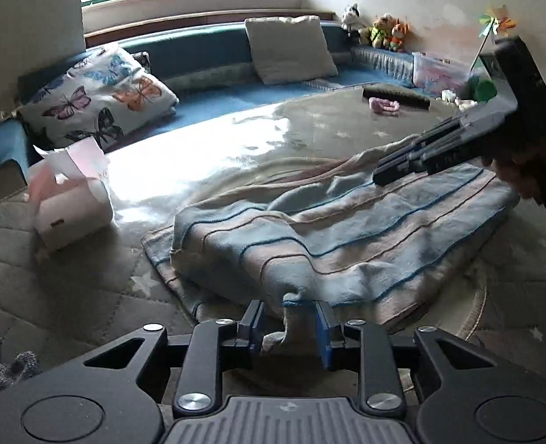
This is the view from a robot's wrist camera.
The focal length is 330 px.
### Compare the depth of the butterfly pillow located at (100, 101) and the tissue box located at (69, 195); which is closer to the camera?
the tissue box

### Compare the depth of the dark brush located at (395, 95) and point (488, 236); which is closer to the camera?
point (488, 236)

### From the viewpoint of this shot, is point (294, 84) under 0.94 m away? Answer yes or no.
no

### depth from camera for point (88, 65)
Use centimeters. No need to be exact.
roughly 122 cm

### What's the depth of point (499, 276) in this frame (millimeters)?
roughly 270 mm

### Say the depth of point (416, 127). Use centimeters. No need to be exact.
roughly 56 cm

